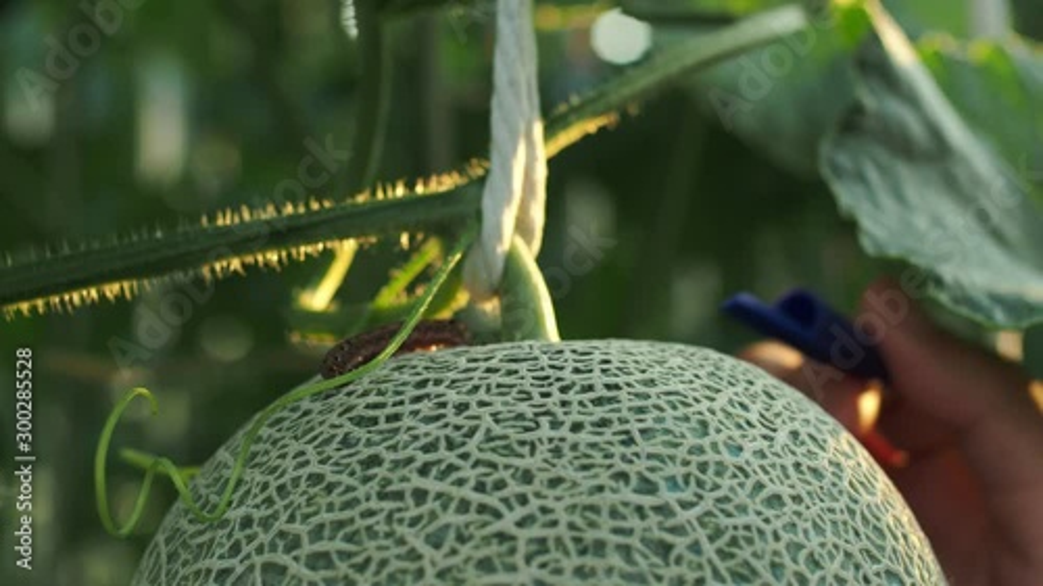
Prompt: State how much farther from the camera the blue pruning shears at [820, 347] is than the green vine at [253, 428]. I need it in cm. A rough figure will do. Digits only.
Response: 10

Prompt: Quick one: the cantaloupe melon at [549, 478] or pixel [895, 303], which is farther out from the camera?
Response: pixel [895, 303]

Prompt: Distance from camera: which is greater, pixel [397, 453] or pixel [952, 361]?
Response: pixel [952, 361]

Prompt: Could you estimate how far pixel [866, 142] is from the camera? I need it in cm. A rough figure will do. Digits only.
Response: 51

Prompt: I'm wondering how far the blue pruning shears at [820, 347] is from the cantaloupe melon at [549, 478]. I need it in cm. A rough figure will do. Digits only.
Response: 14

